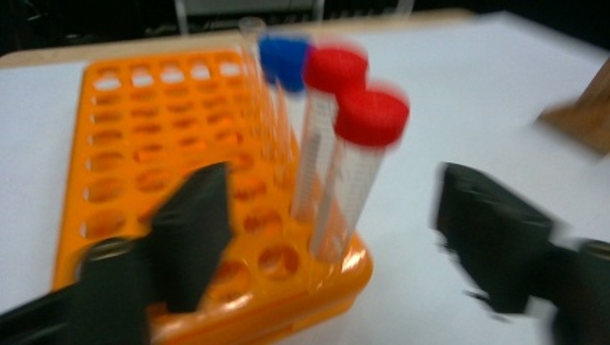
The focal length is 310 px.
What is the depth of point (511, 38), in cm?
53.3
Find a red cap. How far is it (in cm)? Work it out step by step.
Pixel: (373, 107)
Edges: (337, 116), (407, 116)
Apparent size = 407 - 337 = 70 px
True size ~ 1.9 cm
Depth = focal length * true size / apparent size = 310 * 1.9 / 70 = 8.4 cm
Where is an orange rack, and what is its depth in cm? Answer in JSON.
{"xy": [171, 108], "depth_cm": 21.4}
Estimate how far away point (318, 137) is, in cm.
11.4
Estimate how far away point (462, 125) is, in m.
0.315
